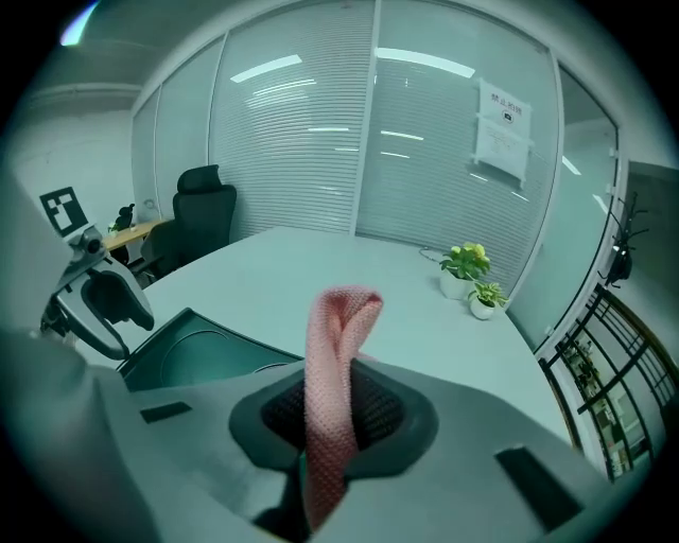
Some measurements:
**Question:** How far would I have to move to get from the spot at pixel (224, 205) to the pink cloth at (341, 349) in a straight line? In cm, please. Return JSON.
**Answer:** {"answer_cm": 108.4}

**Question:** Which is at a greater distance from the camera, the spot at pixel (224, 205) or the pink cloth at (341, 349)? Return JSON.
**Answer:** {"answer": "spot at pixel (224, 205)"}

**Question:** Need depth of the spot at pixel (419, 278) from the camera. In cm, please. Return JSON.
**Answer:** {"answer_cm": 45.7}

**Question:** Judge whether the spot at pixel (346, 235) lies more than 200 cm away from the camera. Return JSON.
**Answer:** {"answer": false}

**Question:** Where along the depth axis is the spot at pixel (353, 222), counting from the camera? In cm, please. Return JSON.
**Answer:** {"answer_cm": 78.2}

**Question:** 90 cm — is the spot at pixel (400, 198) closer than that to the camera? Return JSON.
**Answer:** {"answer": true}

**Question:** Tell which is farther away: the spot at pixel (260, 254) or the spot at pixel (387, 232). Return JSON.
**Answer:** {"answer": "spot at pixel (387, 232)"}

**Question:** What is the distance between the spot at pixel (400, 198) and the spot at pixel (260, 254), measured point to point? In cm, please. Return JSON.
**Answer:** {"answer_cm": 64.9}

